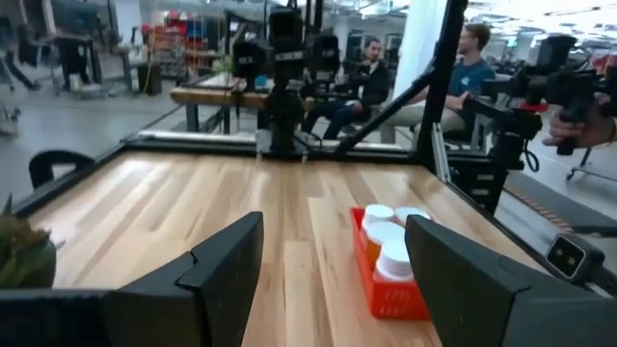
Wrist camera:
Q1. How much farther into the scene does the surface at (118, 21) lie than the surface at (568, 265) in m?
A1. 4.082 m

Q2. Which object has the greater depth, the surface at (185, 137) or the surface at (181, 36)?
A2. The surface at (181, 36)

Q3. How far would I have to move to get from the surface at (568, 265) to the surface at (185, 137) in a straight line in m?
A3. 0.804 m

